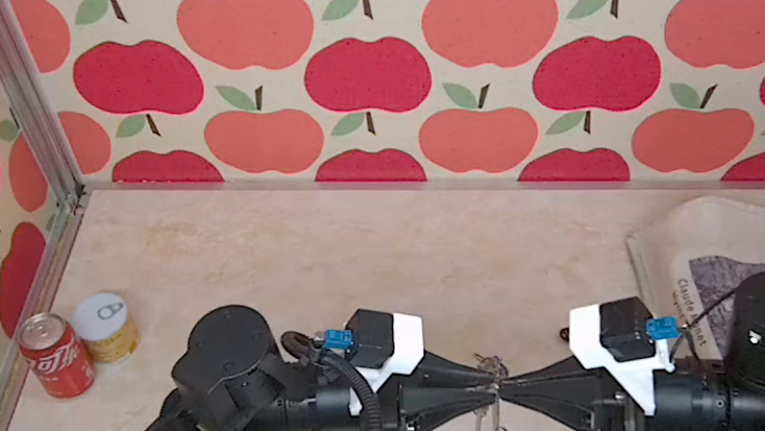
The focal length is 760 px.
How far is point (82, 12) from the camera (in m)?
1.05
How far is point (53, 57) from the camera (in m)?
1.10
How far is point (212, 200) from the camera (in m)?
1.23
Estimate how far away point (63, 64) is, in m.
1.11
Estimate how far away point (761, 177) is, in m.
1.23
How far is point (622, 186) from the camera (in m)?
1.27
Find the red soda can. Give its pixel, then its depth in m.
(62, 361), 0.931 m
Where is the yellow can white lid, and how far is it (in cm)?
(103, 320), 101.2 cm
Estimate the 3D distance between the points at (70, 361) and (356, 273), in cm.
40.6
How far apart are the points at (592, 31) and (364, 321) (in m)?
0.69
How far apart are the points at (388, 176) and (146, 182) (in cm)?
40.8
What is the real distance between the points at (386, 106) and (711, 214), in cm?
50.1
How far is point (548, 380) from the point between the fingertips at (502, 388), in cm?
3.8
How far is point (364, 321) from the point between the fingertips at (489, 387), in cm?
10.9
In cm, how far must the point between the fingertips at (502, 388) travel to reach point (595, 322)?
12.1
